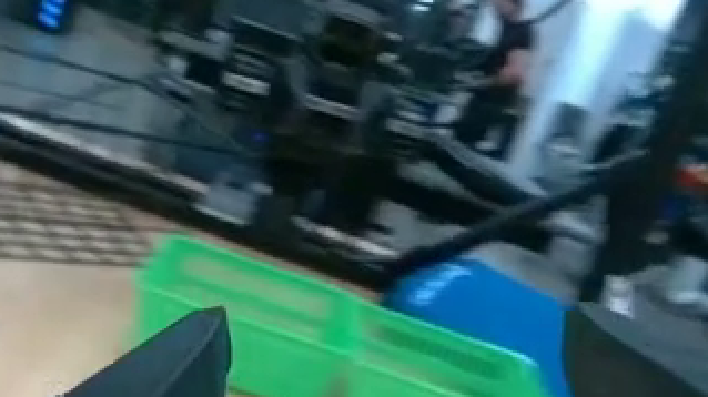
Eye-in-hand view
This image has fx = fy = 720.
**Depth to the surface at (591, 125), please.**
155.1 inches

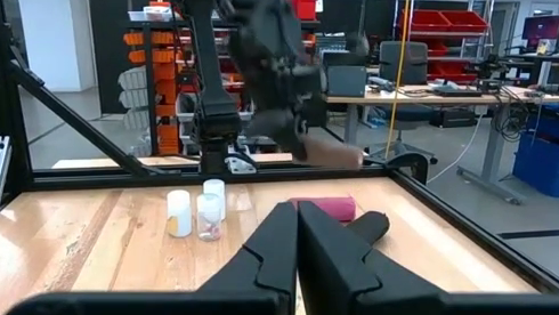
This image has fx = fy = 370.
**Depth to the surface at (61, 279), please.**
16.6 inches

